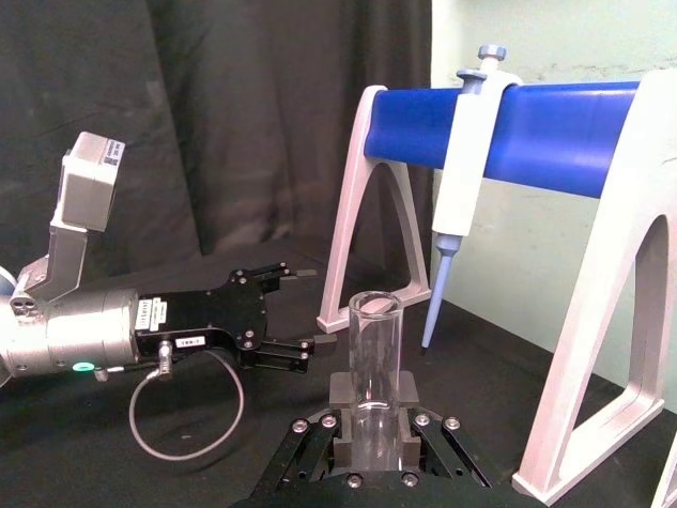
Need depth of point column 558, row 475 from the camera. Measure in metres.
Roughly 0.294 metres
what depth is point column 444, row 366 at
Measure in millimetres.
Roughly 453 millimetres
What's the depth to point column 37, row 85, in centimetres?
Roughly 55.9 centimetres
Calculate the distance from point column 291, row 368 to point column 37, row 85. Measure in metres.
Roughly 0.533 metres
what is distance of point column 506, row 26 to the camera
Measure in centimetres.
Roughly 69.4 centimetres
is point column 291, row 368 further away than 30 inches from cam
Nope
